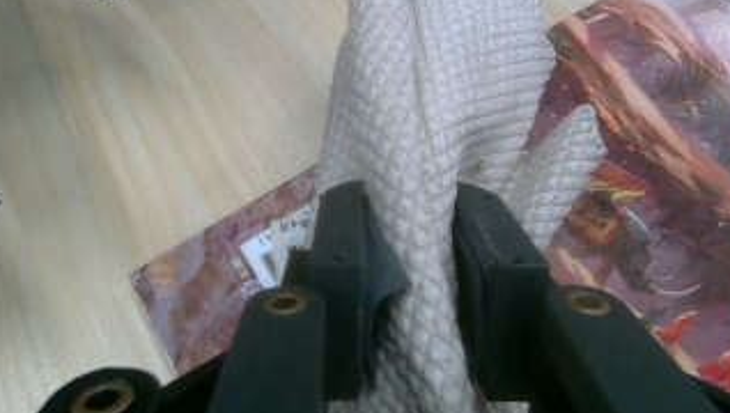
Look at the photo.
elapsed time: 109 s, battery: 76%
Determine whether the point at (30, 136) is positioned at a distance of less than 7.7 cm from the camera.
No
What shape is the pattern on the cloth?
Small diamonds or squares.
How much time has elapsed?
The elapsed time is 109 seconds.
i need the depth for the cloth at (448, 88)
About 8.9 cm
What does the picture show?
A black two-fingered gripper holds a pale textured cloth above a colorful illustrated magazine or book on a light wooden surface.
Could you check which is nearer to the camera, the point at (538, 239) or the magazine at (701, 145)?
The point at (538, 239)
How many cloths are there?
Just one.
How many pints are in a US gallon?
There are 8 pints in a US gallon.
